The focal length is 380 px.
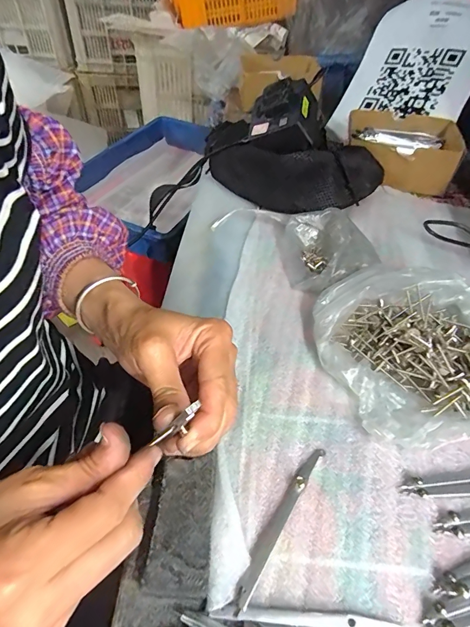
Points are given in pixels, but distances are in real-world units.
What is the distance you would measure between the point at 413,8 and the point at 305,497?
83.6 centimetres

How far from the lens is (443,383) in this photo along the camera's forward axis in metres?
0.331

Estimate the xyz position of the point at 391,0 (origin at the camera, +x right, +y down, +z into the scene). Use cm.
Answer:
(57.3, -114.5, 140.4)

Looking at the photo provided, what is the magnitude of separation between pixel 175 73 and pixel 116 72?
2.195ft

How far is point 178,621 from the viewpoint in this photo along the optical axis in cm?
24.0

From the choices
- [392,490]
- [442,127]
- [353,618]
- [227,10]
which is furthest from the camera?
[227,10]

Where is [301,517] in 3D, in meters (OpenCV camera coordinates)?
(0.049, 0.148, 0.279)

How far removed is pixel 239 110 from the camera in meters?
0.792

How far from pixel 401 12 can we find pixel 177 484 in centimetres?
87.0

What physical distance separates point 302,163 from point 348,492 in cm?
40.1

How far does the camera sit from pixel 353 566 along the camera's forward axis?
26.0cm

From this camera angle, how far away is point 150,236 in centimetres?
63.4

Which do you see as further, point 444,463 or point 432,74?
point 432,74

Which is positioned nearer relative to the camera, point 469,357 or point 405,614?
point 405,614

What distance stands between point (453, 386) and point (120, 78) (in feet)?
6.121

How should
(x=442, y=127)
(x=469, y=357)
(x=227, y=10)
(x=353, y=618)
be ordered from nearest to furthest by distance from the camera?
(x=353, y=618) → (x=469, y=357) → (x=442, y=127) → (x=227, y=10)

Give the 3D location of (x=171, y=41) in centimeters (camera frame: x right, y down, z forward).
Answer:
(-18.6, -80.0, 113.2)

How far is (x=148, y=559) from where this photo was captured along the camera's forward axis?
245mm

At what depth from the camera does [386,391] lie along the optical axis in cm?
33.4

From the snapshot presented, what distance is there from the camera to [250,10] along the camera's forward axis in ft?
3.596

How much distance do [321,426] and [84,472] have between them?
20.3cm

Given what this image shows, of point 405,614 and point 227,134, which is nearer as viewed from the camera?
point 405,614

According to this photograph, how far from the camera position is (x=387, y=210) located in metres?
0.541
